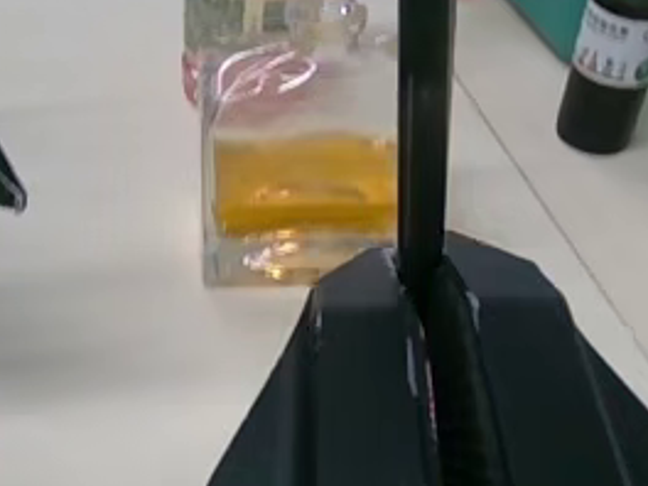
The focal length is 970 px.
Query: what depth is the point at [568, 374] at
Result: The depth is 7.1cm.
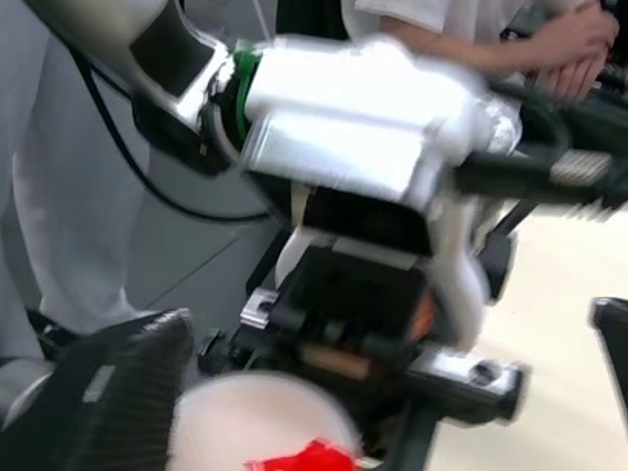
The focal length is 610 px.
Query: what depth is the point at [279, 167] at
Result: The depth is 13.9cm.
